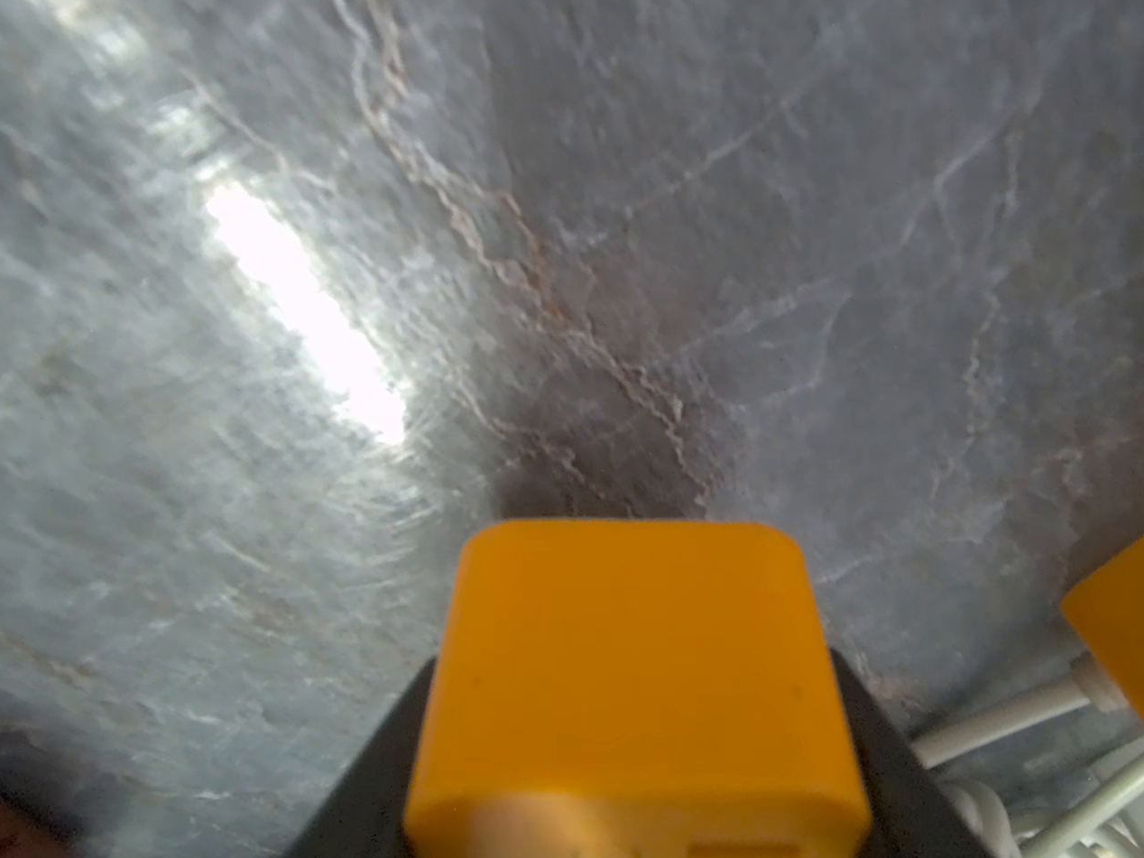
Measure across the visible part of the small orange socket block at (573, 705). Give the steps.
Real span: about 4.5 cm
Endpoints: (427, 705), (842, 705)
Span in the image = 842 - 427 = 415 px
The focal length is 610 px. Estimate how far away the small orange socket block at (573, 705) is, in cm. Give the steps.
Distance from the camera = focal length * real span / span in the image = 610 * 4.5 / 415 = 6.6 cm
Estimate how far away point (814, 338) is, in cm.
9.2
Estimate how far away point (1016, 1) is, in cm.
6.8
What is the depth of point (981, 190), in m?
0.081
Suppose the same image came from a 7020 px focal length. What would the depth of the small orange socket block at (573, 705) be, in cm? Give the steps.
Distance from the camera = focal length * real span / span in the image = 7020 * 4.5 / 415 = 76.1 cm
